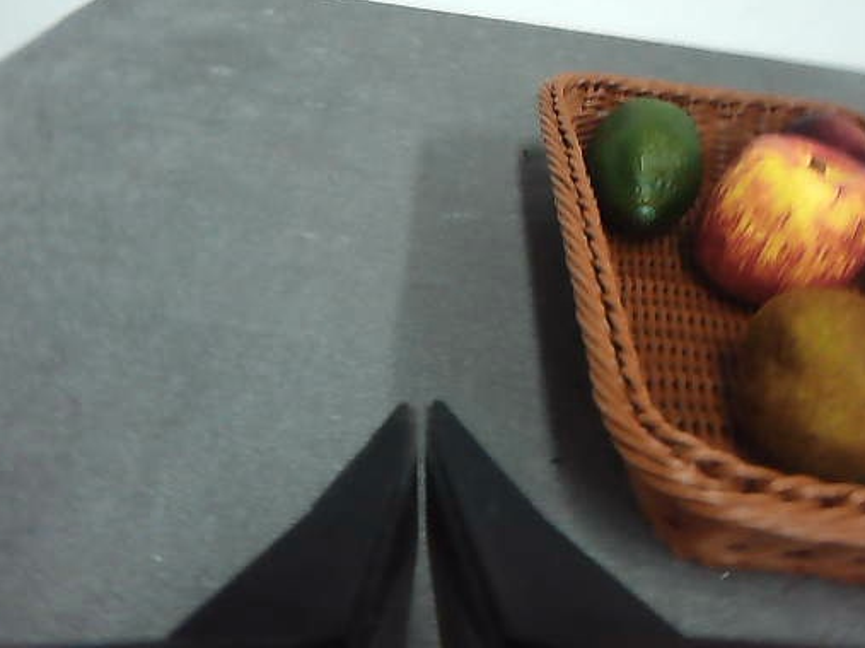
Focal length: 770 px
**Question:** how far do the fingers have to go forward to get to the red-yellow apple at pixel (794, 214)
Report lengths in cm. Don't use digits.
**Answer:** nineteen centimetres

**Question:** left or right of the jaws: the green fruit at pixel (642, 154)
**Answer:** right

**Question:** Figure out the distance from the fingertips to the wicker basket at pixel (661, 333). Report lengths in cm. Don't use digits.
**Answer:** twenty-three centimetres

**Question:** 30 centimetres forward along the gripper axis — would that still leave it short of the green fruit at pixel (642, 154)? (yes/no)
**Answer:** no

